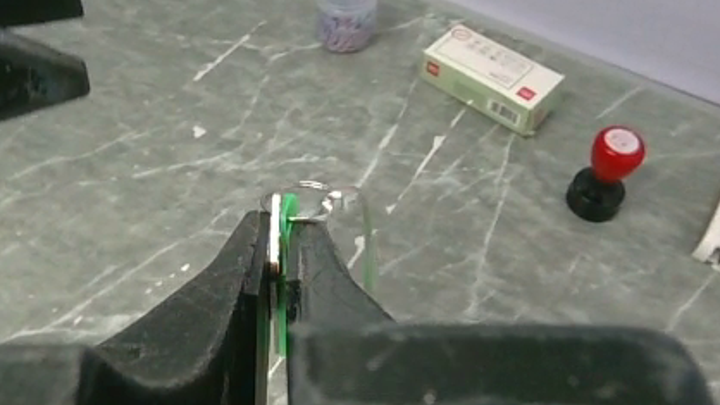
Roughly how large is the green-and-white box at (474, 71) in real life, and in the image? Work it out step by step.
True size ≈ 11.9 cm
Edges: (428, 48), (551, 110)
Size in the image = √((551 - 428)² + (110 - 48)²) = 138 px
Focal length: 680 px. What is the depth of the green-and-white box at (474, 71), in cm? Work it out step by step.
Distance from the camera = focal length · true size / size in the image = 680 · 11.9 / 138 = 58.6 cm
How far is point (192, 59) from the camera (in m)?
0.652
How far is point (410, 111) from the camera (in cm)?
60.5
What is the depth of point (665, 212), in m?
0.531
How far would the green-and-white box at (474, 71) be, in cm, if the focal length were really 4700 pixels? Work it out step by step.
Distance from the camera = focal length · true size / size in the image = 4700 · 11.9 / 138 = 405.3 cm
